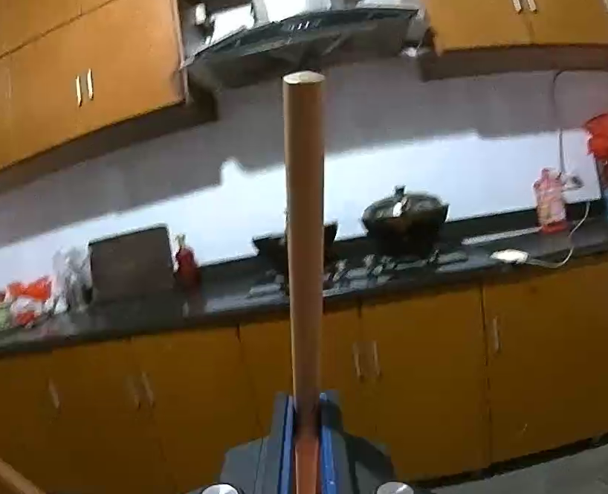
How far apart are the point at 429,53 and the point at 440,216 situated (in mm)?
653

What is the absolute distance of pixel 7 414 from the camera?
155.2 centimetres

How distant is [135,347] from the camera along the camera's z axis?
1448mm

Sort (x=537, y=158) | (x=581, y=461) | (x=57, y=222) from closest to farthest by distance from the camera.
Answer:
(x=581, y=461), (x=537, y=158), (x=57, y=222)

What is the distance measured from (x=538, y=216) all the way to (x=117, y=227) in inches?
74.06

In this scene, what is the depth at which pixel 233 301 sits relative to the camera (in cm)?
150.7

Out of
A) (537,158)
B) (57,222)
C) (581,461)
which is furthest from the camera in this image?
(57,222)

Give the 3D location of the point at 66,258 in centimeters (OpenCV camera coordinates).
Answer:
(-111.4, 3.4, 195.4)

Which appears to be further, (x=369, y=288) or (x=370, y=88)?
(x=370, y=88)

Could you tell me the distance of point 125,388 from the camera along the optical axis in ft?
4.813

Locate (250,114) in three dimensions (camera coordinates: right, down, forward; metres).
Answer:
(-0.232, -0.576, 1.934)

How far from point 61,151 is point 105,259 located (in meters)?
0.542

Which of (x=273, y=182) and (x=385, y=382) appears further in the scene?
(x=273, y=182)

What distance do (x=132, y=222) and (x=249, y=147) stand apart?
64.0cm

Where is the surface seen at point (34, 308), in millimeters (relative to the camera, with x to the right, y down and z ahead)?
(-1322, 273, 1960)

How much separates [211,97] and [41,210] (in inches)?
41.82

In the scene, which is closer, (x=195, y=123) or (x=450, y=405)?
(x=450, y=405)

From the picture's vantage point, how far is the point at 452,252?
1553 mm

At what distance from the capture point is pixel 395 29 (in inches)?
60.05

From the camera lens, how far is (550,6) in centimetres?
139.4

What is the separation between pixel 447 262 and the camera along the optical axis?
55.95 inches

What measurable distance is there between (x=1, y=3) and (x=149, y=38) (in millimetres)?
952

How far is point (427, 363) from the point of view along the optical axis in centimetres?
135.2
